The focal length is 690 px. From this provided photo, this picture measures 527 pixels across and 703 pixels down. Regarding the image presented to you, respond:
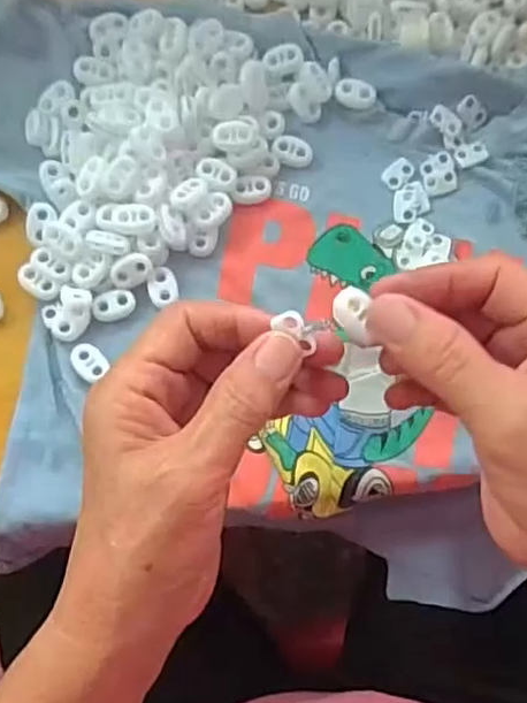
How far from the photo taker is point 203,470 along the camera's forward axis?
0.228 m

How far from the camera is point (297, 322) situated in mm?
250

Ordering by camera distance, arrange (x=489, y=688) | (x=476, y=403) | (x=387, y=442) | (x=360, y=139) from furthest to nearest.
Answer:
(x=489, y=688)
(x=360, y=139)
(x=387, y=442)
(x=476, y=403)

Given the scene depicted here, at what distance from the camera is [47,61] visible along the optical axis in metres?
0.390

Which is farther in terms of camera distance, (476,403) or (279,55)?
(279,55)

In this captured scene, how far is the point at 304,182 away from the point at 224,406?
189 millimetres

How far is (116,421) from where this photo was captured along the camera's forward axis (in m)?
0.241

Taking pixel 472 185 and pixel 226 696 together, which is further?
pixel 226 696

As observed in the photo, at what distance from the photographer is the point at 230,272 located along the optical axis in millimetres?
371

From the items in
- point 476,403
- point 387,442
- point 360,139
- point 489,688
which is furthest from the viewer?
point 489,688

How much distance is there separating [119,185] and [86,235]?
30mm

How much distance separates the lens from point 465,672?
17.40 inches

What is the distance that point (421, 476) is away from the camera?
0.348 metres

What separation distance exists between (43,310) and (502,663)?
1.170 ft

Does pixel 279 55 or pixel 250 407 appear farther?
pixel 279 55

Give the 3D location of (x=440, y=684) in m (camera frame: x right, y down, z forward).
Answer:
(0.120, 0.227, 0.450)

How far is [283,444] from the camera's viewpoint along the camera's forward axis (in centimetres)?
35.0

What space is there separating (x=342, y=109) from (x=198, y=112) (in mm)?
80

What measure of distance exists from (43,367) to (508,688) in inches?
13.71

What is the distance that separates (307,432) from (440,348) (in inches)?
5.13

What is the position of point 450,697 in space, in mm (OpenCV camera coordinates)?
(126, 233, 444)

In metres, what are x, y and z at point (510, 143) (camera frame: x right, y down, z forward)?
(0.138, -0.116, 0.390)

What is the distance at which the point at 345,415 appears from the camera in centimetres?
35.5
